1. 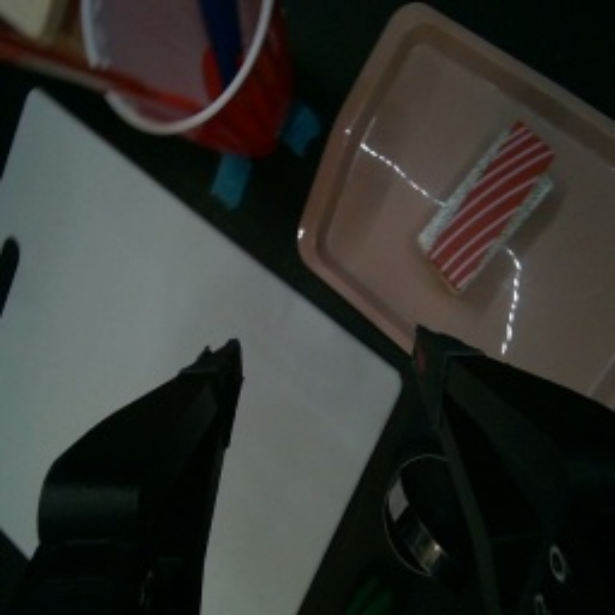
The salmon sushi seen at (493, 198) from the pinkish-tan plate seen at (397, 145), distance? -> 6.9 cm
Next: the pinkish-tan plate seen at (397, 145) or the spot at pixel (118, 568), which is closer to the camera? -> The spot at pixel (118, 568)
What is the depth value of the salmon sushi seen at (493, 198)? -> 22.4 cm
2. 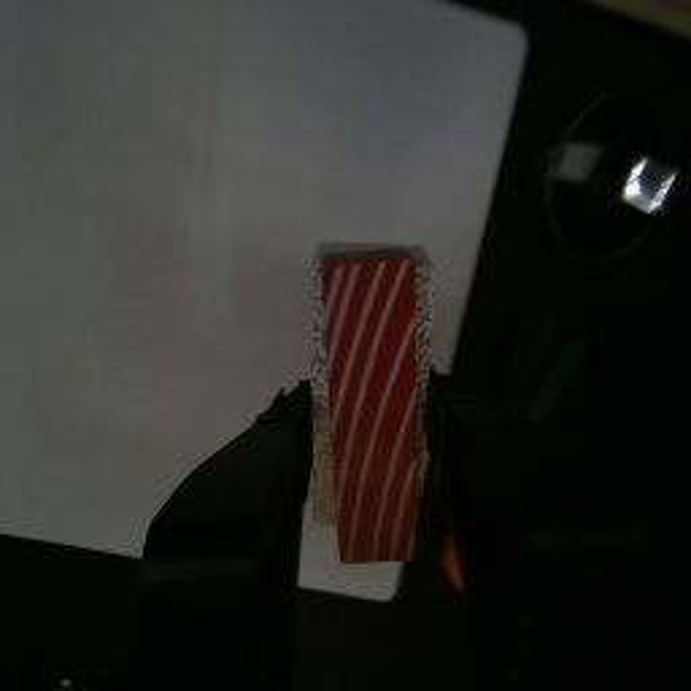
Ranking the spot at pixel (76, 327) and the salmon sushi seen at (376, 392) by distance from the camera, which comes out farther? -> The spot at pixel (76, 327)
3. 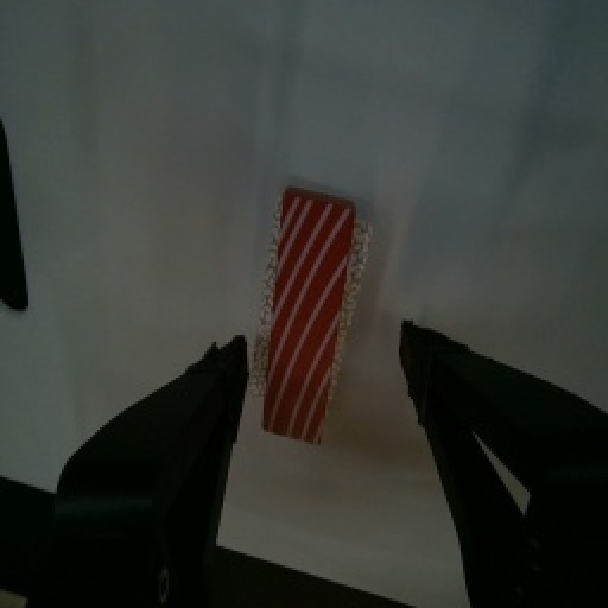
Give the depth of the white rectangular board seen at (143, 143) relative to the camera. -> 17.6 cm
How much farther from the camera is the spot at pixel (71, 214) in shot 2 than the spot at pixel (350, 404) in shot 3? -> 3.0 cm
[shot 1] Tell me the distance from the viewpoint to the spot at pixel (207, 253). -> 29.3 cm
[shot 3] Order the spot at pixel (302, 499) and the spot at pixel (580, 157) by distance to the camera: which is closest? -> The spot at pixel (580, 157)
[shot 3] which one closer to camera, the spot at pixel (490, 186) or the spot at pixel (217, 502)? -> The spot at pixel (217, 502)
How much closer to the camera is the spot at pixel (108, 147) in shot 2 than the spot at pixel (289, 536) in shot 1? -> 5.6 cm
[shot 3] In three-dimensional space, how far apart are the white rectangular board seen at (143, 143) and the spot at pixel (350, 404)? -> 14.1 cm
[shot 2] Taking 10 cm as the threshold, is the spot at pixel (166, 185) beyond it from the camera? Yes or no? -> Yes
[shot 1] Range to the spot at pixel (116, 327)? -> 31.3 cm
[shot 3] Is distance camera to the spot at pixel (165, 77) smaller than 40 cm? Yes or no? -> Yes
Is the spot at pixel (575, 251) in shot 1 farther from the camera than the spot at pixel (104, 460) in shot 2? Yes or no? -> No
